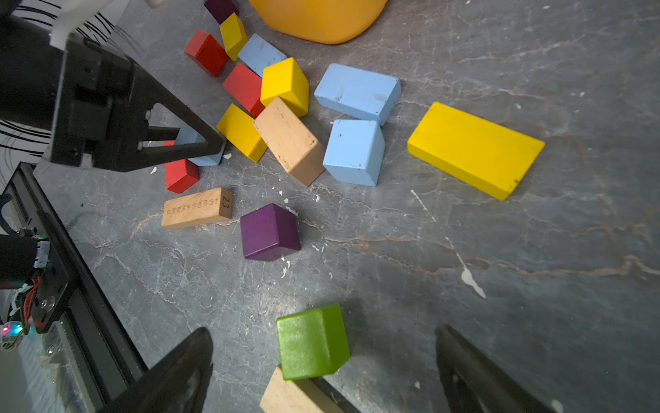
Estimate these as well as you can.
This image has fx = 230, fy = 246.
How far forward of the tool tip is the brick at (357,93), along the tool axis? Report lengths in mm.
121 mm.
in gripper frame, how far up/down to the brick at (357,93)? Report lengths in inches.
3.2 in up.
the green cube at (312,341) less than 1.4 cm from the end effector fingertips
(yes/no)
No.
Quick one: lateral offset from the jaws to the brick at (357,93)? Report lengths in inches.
0.9 in to the right.
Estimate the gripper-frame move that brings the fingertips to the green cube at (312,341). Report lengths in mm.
6 mm to the left, 27 mm down, 16 mm forward.
